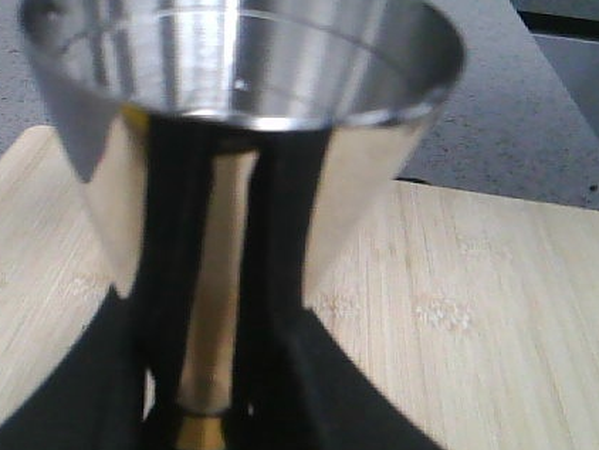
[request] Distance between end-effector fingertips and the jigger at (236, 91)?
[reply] Approx. 4.4 cm
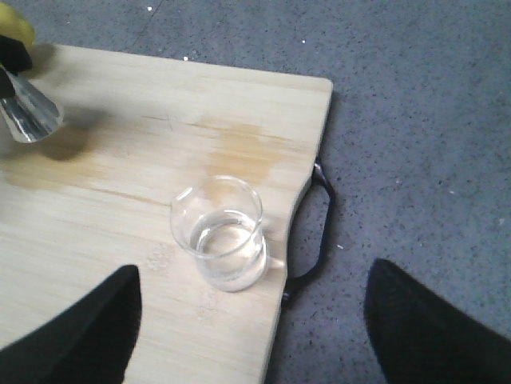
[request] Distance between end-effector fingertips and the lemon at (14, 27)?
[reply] Approx. 35.9 cm
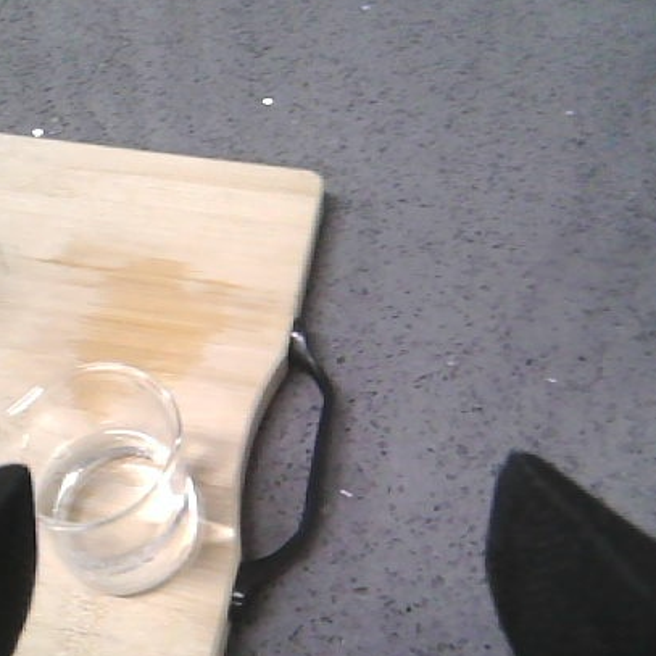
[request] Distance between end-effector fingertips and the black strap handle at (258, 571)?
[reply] Approx. 14.2 cm
